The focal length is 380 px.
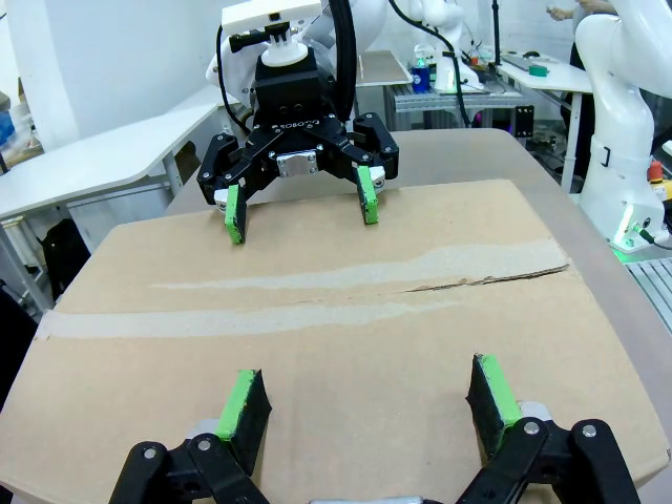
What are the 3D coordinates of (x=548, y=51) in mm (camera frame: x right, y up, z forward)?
(1822, 1767, 2579)

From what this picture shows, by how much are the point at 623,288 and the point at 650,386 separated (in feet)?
0.395

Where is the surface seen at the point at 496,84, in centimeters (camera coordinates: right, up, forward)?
(74.7, 81.0, 154.9)

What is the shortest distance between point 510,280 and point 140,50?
87.68 inches

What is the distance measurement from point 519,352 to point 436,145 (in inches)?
21.19

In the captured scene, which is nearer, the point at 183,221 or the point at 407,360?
the point at 407,360

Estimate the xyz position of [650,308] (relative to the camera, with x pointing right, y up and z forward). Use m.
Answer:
(0.306, -0.049, 0.279)

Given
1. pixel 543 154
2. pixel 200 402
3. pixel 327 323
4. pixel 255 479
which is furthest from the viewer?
pixel 543 154

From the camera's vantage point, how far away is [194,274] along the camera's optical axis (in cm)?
23.4

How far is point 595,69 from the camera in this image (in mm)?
467

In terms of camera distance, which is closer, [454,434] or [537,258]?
[454,434]

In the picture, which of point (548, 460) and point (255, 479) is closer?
point (548, 460)

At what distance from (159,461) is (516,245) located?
21.0 centimetres

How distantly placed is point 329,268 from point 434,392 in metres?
0.107

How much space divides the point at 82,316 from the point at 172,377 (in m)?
0.095

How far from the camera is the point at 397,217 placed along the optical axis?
0.263m

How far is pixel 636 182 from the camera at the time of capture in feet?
1.609

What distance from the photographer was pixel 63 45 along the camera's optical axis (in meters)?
1.118

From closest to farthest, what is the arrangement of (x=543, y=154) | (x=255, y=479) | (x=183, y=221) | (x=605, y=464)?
1. (x=605, y=464)
2. (x=255, y=479)
3. (x=183, y=221)
4. (x=543, y=154)

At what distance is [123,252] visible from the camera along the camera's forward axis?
0.257 m

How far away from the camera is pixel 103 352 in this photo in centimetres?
17.8

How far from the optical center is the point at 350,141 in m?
0.303

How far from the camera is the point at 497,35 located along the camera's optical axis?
1583 mm
